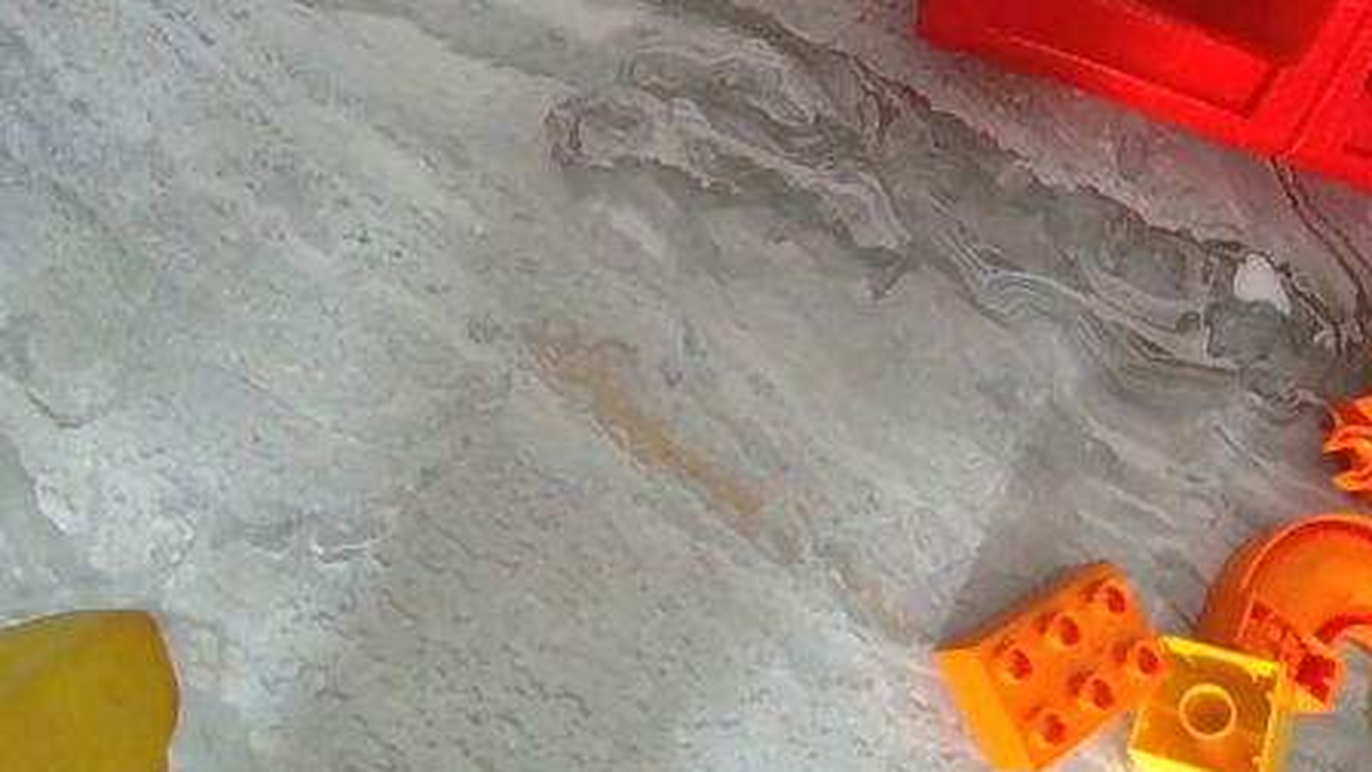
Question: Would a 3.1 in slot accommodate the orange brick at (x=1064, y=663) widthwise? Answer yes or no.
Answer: yes

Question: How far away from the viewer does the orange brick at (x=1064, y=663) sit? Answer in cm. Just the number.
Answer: 29

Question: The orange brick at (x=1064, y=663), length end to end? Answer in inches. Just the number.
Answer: 2

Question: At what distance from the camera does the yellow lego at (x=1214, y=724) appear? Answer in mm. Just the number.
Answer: 296

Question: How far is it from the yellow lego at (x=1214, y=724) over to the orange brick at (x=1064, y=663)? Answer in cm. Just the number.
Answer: 5

